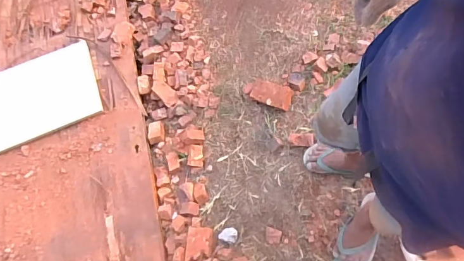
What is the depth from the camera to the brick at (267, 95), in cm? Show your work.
Edge pixels: (247, 86), (291, 101)
True size parallel to the image plane ≈ 17.3 cm
Apparent size = √((291 − 247)² + (101 − 86)²) = 46 px
Focal length ≈ 390 px
Distance = focal length × true size ÷ apparent size = 390 × 17.3 ÷ 46 = 146.7 cm
